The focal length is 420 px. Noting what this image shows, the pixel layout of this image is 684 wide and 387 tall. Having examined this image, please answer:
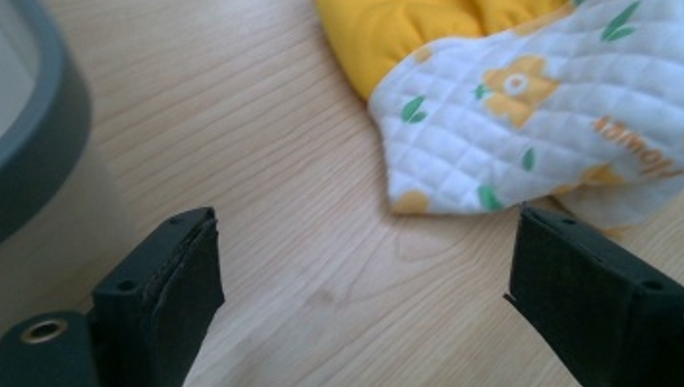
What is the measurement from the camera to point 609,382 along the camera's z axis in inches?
2.87

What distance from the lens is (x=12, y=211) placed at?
0.072m

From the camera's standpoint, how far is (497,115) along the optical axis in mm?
169

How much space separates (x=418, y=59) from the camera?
0.189m

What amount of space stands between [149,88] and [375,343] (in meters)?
0.154

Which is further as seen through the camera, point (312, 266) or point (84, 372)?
point (312, 266)

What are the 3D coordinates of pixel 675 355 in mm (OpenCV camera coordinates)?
(52, 26, 67)

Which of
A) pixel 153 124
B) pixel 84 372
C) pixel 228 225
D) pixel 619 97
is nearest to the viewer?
pixel 84 372

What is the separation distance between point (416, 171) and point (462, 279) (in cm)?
4.7

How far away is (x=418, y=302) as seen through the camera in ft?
0.521

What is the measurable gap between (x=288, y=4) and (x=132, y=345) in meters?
0.221

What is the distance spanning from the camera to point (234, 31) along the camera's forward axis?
0.736 ft

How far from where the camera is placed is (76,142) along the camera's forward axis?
0.083m

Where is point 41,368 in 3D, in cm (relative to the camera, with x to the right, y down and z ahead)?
(-4.0, 2.3, 5.3)

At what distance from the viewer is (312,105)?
0.204 meters

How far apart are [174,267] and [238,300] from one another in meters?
0.079

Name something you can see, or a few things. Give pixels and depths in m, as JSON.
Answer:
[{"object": "cloth", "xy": [532, 84], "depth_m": 0.168}]

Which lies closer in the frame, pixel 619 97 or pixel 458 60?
pixel 619 97
